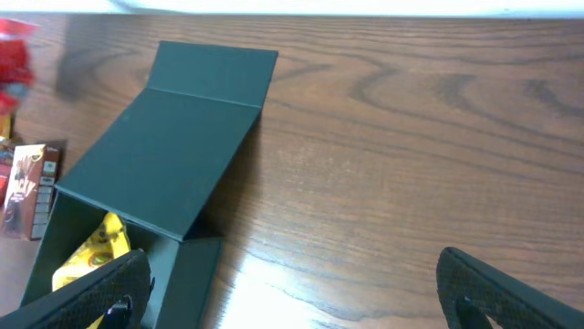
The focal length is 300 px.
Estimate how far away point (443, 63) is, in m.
0.313
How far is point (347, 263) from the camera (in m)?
0.311
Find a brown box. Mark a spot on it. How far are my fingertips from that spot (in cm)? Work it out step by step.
Where the fingertips would meet: at (288, 271), depth ≈ 9.5 cm
Brown box: at (35, 163), depth ≈ 45.6 cm
Ahead = object depth − fingertip depth = 45.6 − 9.5 = 36.1 cm
Right of the fingertips ≈ -39.5 cm
Down from the fingertips ≈ -3.4 cm
Total distance = √(ahead² + right² + down²) = √(36.1² + (-39.5)² + (-3.4)²) = 53.6 cm
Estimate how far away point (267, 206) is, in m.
0.351
